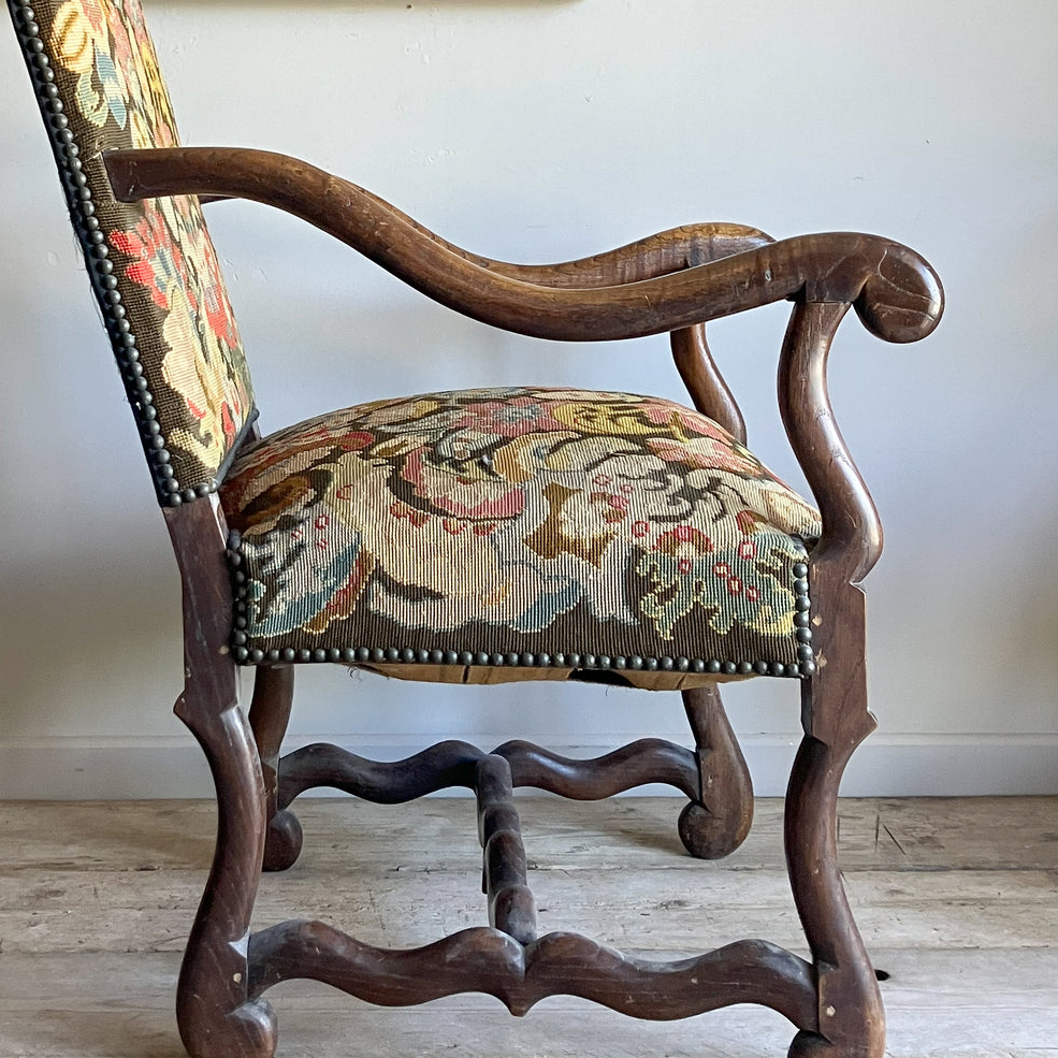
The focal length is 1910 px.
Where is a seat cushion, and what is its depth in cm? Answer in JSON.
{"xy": [521, 539], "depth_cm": 159.8}
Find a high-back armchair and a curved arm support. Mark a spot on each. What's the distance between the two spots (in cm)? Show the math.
High-back armchair: pixel (439, 482), depth ≈ 163.3 cm
Curved arm support: pixel (550, 306), depth ≈ 159.1 cm
Gap in the image plane ≈ 17.7 cm
Depth gap = 163.3 − 159.1 = 4.2 cm
Straight-line distance = √(gap in the image plane² + depth gap²) = √(17.7² + 4.2²) = 18.2 cm
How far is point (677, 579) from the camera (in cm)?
158.3
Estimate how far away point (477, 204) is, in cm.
230.1
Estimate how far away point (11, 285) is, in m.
2.31
